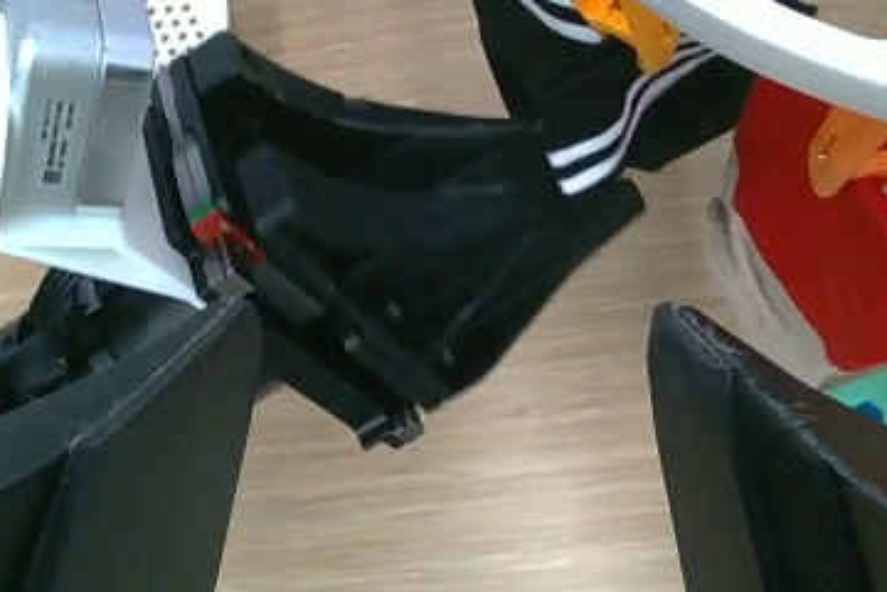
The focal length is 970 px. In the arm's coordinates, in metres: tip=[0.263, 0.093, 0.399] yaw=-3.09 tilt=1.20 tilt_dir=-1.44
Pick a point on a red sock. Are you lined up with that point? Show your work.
Red sock: pixel (848, 260)
Spot straight below the gripper: (615, 477)
Error right in the picture ≈ 0.078 m
Error up in the picture ≈ 0.035 m
Picture right, in the arm's axes = (cos(yaw), sin(yaw)) = (cos(-3.09), sin(-3.09)) = (-0.999, -0.052)
Picture up, in the arm's axes = (-sin(yaw), cos(yaw)) = (0.052, -0.999)
Move = error right × picture right + error up × picture up = 0.078 × (-0.999, -0.052) + 0.035 × (0.052, -0.999) = (-0.076, -0.039) m
Target = tip + move = (0.263, 0.093) + (-0.076, -0.039) = (0.187, 0.054) m
Distance to move = √((-0.076)² + (-0.039)²) = 0.085 m
Lined up (within 0.02 m)? 0.085 ≥ 0.02, so no
